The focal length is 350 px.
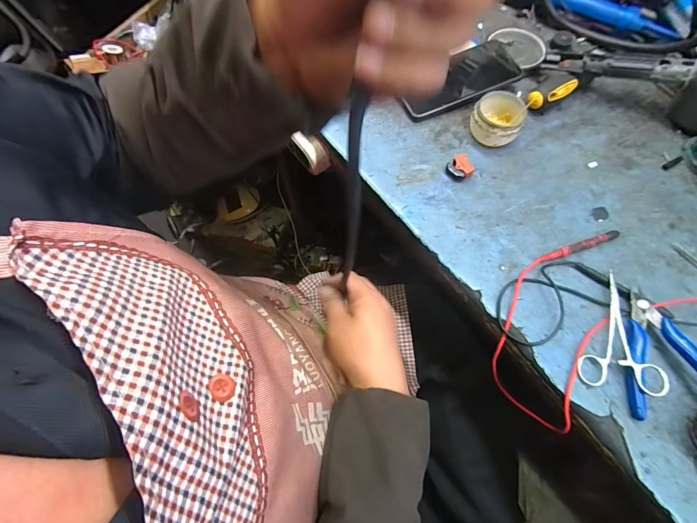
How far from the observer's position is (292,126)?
22.8 centimetres

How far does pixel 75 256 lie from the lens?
0.625 ft

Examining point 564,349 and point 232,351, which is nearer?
point 232,351

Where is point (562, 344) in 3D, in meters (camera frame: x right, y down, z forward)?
(0.210, 0.082, 0.344)

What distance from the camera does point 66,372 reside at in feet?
0.51

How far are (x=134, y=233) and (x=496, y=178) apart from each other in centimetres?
39.0

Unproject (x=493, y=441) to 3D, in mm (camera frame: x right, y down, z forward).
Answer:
(353, 436, 851)

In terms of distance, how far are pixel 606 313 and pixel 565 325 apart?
0.158 ft

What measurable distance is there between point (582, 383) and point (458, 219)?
0.20 metres

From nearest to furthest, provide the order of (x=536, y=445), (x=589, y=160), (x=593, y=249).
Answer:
(x=593, y=249)
(x=589, y=160)
(x=536, y=445)

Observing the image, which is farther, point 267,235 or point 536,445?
point 267,235

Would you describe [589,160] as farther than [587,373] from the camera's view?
Yes

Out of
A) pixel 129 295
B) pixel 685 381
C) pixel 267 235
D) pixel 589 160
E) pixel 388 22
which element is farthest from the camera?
pixel 267 235

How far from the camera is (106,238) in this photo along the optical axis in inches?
8.57

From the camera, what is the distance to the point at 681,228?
40.4 centimetres

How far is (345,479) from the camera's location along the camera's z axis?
0.910 ft

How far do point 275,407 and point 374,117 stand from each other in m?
0.38

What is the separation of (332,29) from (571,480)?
92.6cm

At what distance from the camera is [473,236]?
1.302 feet

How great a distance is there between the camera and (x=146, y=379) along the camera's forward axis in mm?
167

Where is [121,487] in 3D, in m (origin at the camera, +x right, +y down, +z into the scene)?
(-0.108, 0.107, 0.166)

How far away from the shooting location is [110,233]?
0.22m

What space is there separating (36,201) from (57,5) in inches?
73.15
